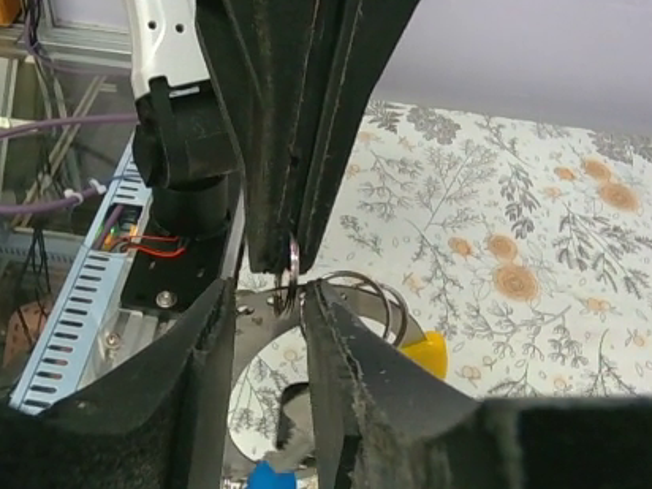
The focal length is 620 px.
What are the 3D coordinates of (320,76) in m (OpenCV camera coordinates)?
(-0.001, -0.035, 0.126)

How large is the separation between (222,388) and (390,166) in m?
0.515

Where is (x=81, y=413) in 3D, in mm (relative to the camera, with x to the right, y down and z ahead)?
(-28, 19, 69)

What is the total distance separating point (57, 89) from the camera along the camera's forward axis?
0.646m

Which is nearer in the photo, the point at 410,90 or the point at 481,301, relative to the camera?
the point at 481,301

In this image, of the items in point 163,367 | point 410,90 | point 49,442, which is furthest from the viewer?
point 410,90

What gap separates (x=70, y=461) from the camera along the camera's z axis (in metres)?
0.045

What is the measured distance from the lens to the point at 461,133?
0.675m

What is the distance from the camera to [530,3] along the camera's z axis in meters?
0.682

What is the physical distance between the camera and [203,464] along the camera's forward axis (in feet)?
0.326

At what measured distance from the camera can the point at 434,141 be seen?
660mm

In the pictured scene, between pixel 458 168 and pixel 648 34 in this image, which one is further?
pixel 648 34

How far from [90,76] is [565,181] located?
1.717 ft

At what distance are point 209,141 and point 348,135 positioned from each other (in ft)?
0.981

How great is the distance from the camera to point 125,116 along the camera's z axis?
2.046ft

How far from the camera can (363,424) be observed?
0.241 ft

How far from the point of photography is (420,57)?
0.738 metres

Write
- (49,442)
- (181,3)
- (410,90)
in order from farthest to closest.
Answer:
(410,90) > (181,3) > (49,442)

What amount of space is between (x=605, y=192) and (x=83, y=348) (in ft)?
1.688

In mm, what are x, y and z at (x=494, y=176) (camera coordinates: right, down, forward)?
(168, -69, 634)

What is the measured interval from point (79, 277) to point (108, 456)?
18.40 inches

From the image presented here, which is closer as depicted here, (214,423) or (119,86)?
(214,423)

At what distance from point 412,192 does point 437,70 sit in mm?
222
